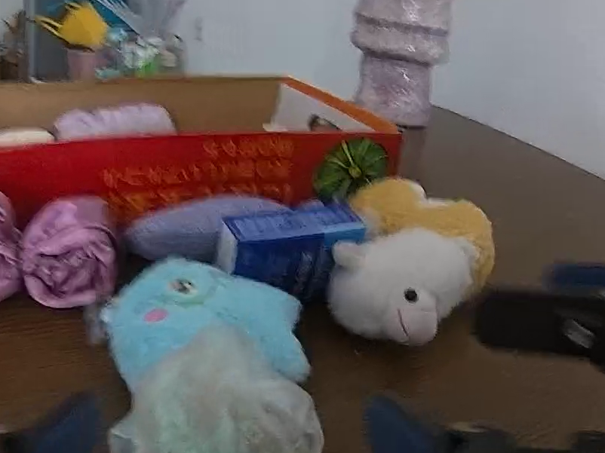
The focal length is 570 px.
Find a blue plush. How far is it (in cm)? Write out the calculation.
Pixel: (179, 296)
Opposite edges: (107, 326), (298, 316)
Span in the image = √((298 - 107)² + (326 - 316)²) = 191 px
Real span ≈ 8.4 cm
Depth = focal length · real span / span in the image = 570 · 8.4 / 191 = 25.1 cm
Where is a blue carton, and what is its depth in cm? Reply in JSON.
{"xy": [284, 252], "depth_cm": 26.9}
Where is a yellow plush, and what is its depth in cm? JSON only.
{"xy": [392, 204], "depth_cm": 32.1}
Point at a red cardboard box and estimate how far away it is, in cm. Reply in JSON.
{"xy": [259, 136], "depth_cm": 34.1}
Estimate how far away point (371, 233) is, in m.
0.314
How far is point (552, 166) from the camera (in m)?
0.630
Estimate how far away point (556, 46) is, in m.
0.663
